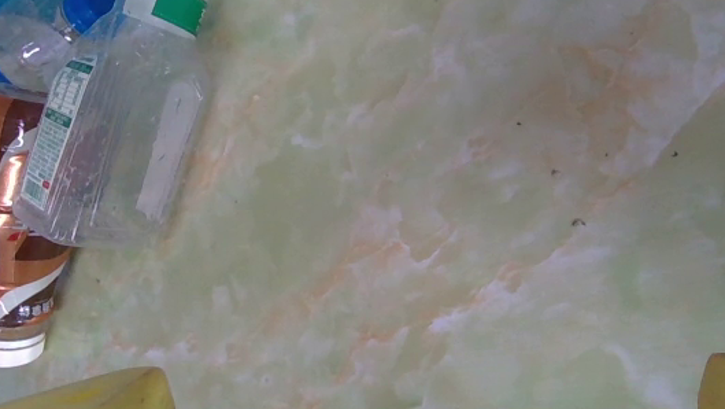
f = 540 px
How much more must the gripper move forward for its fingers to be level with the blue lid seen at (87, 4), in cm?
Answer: 24.8 cm
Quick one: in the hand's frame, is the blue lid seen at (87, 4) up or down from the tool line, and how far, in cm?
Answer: up 3.5 cm
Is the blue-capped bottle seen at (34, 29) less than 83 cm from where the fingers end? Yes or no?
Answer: yes
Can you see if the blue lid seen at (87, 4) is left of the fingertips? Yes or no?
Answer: yes
